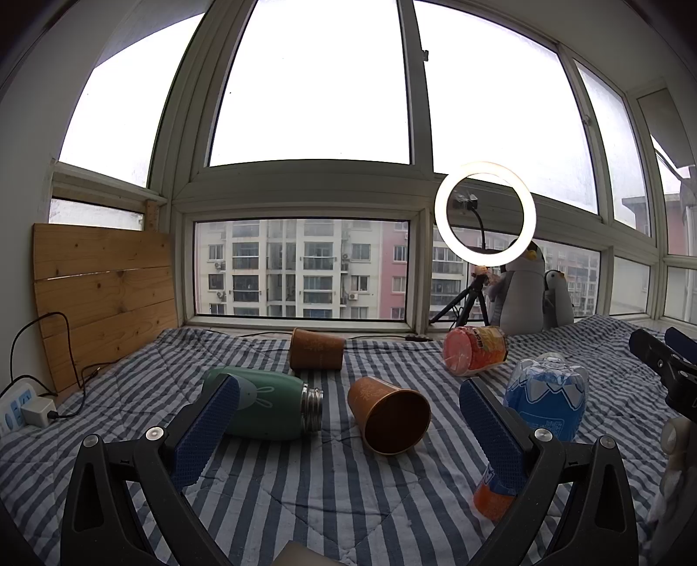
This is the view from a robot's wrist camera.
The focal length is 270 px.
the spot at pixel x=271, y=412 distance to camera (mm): 229
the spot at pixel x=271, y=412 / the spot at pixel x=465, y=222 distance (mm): 631
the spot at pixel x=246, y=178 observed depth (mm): 628
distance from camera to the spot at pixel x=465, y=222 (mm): 636
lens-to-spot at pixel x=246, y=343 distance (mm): 528
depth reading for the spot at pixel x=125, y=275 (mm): 431
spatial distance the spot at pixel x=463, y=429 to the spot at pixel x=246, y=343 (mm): 440
